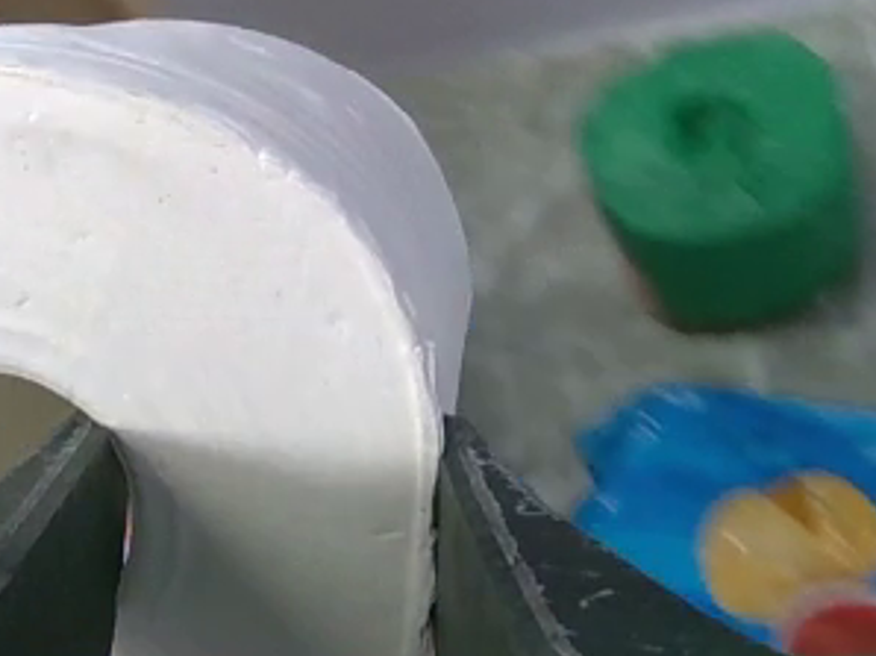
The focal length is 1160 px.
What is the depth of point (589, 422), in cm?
58.7
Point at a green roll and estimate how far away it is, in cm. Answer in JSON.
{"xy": [718, 148], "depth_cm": 50.2}
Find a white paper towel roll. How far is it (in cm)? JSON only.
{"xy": [180, 227], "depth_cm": 12.1}
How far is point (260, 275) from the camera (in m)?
0.122
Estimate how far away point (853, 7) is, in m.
0.630
